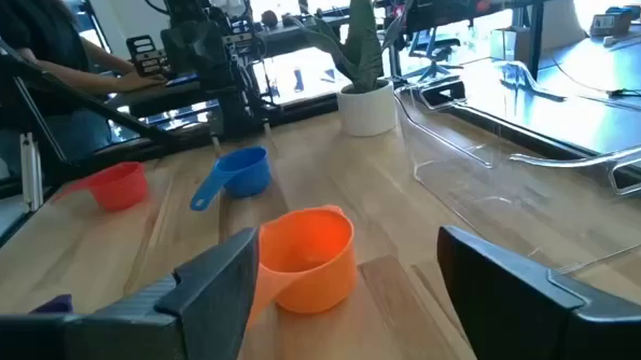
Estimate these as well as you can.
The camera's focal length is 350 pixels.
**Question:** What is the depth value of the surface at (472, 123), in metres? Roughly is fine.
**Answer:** 0.56 metres

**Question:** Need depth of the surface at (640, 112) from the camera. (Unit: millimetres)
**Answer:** 2449 millimetres

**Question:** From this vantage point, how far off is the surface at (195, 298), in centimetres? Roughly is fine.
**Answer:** 6 centimetres

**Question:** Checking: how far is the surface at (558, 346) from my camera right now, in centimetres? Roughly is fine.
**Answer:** 6 centimetres

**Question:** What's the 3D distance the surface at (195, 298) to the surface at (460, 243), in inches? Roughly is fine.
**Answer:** 3 inches

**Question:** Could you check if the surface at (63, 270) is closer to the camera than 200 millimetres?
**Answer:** Nope

